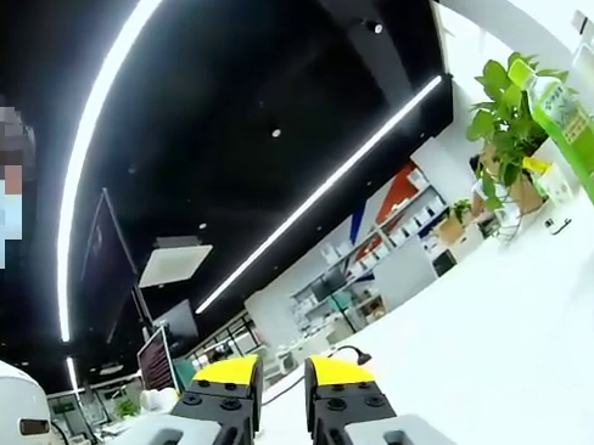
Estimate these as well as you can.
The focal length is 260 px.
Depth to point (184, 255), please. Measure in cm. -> In camera coordinates, point (184, 255) has a depth of 325.6 cm.
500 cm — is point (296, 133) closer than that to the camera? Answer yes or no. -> Yes
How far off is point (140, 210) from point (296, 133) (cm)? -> Point (140, 210) lies at a distance from point (296, 133) of about 207.5 cm.
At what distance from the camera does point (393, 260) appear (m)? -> Measured from the camera, point (393, 260) is 1.576 m away.
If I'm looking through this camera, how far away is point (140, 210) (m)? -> From where the picture was taken, point (140, 210) is about 2.558 m away.
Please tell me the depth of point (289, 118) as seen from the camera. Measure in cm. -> Point (289, 118) is at a depth of 279.1 cm.
